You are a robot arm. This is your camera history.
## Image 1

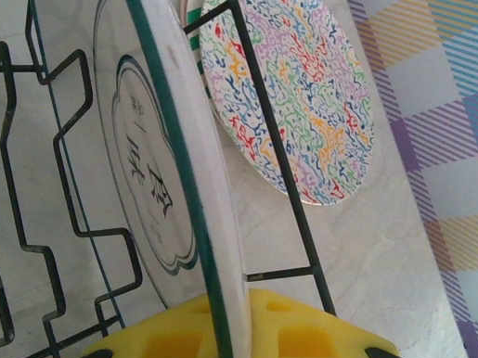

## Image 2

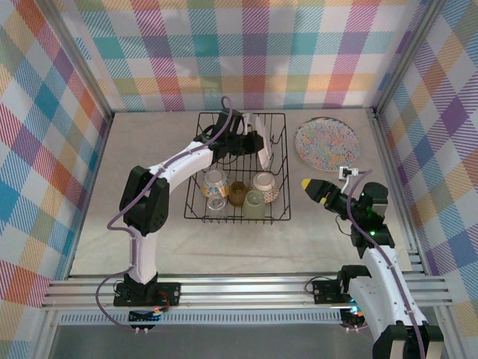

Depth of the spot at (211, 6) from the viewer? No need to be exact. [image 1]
approx. 0.31 m
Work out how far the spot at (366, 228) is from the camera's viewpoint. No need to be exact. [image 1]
approx. 0.43 m
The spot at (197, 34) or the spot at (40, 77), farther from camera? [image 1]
the spot at (197, 34)
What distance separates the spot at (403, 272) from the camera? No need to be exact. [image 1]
approx. 0.46 m
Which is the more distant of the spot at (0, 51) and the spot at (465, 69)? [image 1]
the spot at (465, 69)
